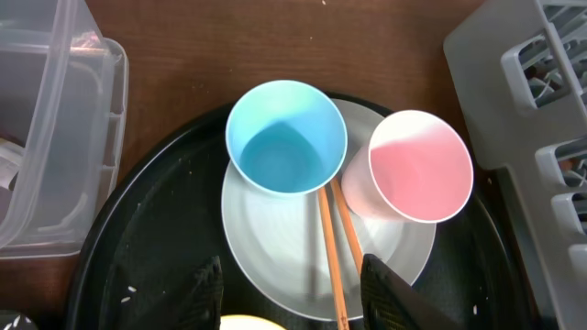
Input: What's the camera's distance to the surface at (x=532, y=128)?
[A] 52 mm
[B] 263 mm
[C] 90 mm
[D] 153 mm
Output: B
Input: Which is closest to the camera between the surface at (x=62, y=38) and the surface at (x=255, y=253)?
[A] the surface at (x=62, y=38)
[B] the surface at (x=255, y=253)
Output: A
Input: I need the actual distance from the surface at (x=460, y=99) to the surface at (x=532, y=128), not the on-screen one.
[A] 123 mm
[B] 85 mm
Output: B
